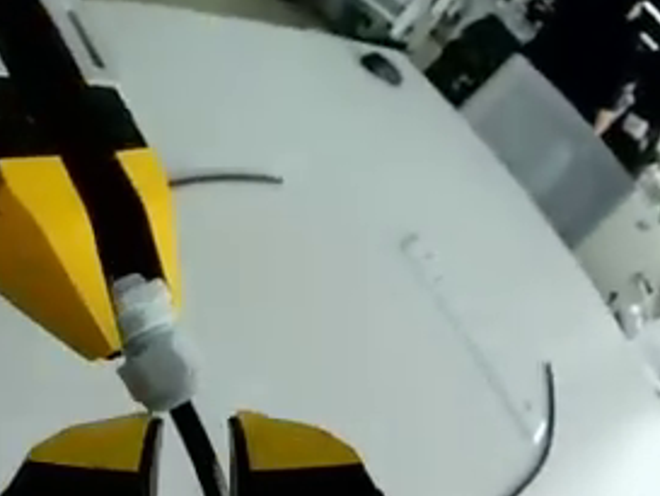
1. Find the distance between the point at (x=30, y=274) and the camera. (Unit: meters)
around 0.096 meters
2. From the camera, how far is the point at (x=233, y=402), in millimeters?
around 350 millimeters
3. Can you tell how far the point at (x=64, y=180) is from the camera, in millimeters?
around 102 millimeters
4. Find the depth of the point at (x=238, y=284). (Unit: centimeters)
around 41.9 centimeters
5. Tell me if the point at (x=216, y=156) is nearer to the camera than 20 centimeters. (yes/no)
no
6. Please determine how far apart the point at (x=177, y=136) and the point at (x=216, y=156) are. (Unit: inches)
around 1.8 inches
